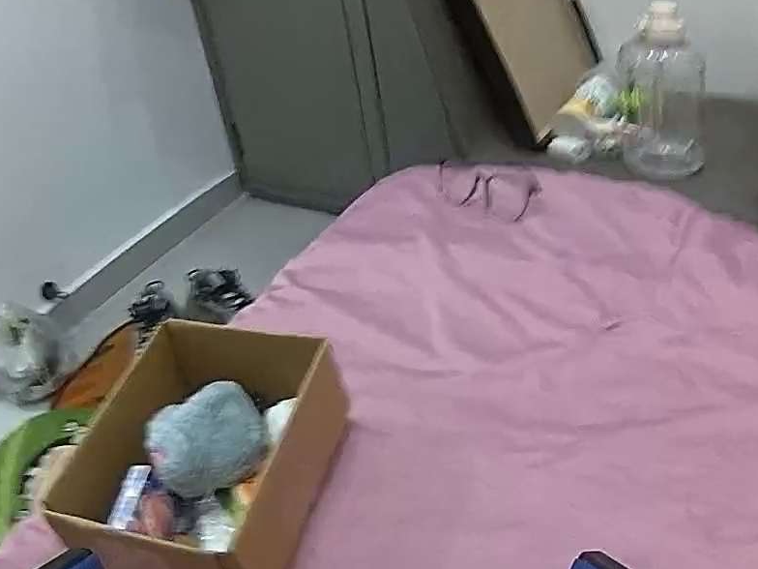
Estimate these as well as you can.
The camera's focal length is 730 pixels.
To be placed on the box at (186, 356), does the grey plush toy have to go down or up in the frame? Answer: up
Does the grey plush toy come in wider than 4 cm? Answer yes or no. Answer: Yes
